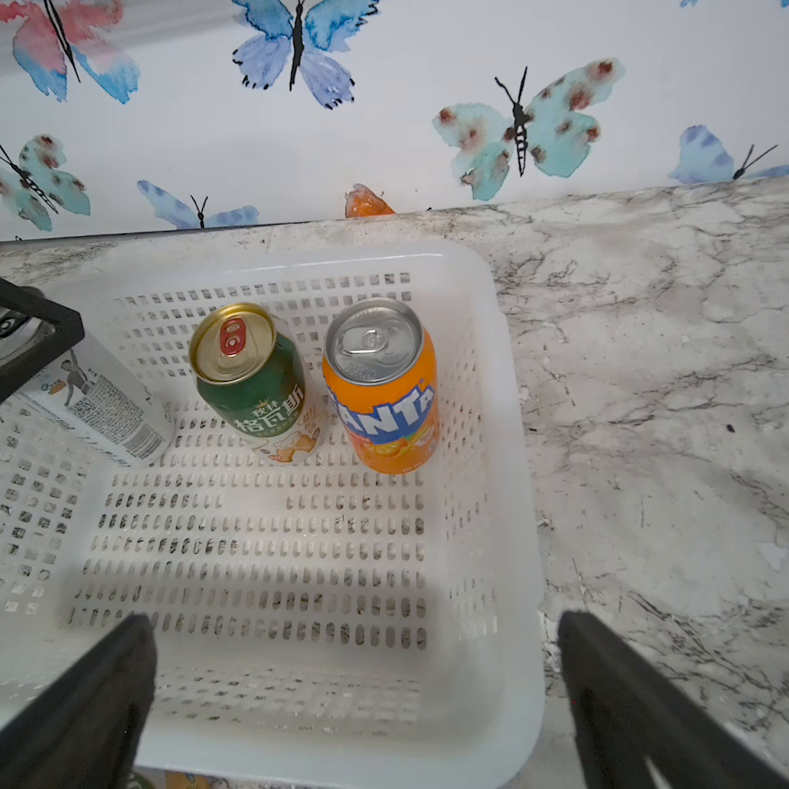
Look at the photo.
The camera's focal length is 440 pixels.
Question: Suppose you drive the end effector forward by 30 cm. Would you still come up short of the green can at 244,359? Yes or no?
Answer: No.

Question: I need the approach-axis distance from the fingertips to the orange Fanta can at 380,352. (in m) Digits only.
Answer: 0.153

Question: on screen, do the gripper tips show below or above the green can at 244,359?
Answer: Below.

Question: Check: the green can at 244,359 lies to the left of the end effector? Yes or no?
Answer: Yes.

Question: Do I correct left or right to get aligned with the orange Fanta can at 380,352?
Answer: right

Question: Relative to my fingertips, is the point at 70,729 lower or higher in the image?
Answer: Lower.

